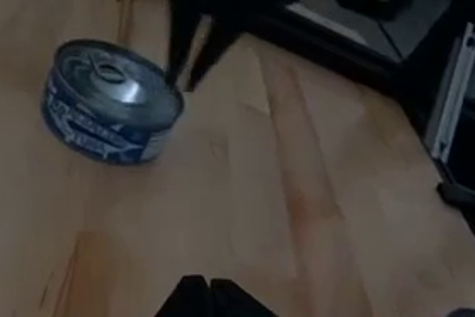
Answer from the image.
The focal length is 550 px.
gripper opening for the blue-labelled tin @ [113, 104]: 0.078 m
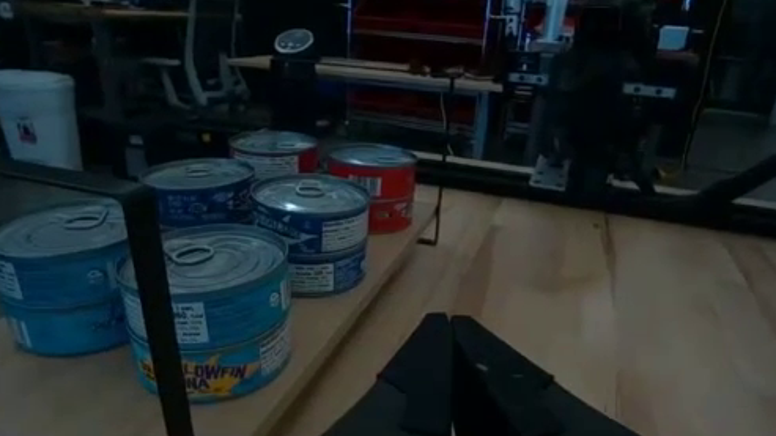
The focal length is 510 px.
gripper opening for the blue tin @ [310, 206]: 0.075 m
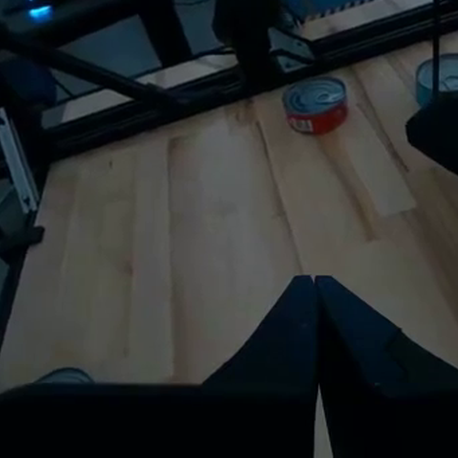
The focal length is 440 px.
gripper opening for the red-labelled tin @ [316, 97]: 0.079 m
